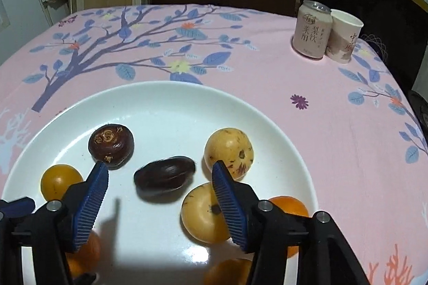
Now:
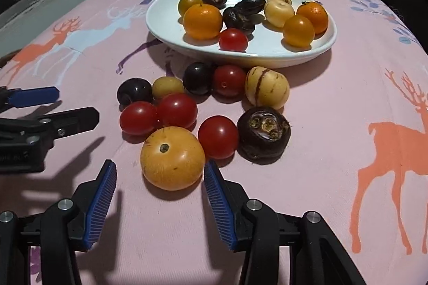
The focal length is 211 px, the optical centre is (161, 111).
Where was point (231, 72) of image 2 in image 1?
out of view
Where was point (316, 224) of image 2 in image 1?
on the gripper
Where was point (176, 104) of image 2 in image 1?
out of view
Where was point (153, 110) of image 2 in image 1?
out of view
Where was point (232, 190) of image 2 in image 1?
on the gripper
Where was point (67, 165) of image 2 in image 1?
out of view
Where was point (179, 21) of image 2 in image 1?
hidden
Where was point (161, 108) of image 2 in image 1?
out of view
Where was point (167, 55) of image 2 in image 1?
hidden
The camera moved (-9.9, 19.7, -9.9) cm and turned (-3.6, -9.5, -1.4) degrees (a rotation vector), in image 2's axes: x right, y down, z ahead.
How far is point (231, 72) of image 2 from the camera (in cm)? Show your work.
In image 1: out of view, so can't triangulate
Depth by eye ≈ 16.8 cm
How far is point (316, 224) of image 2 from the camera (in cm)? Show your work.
In image 1: it moves with the camera, so can't triangulate
Depth by eye ≈ 5.8 cm
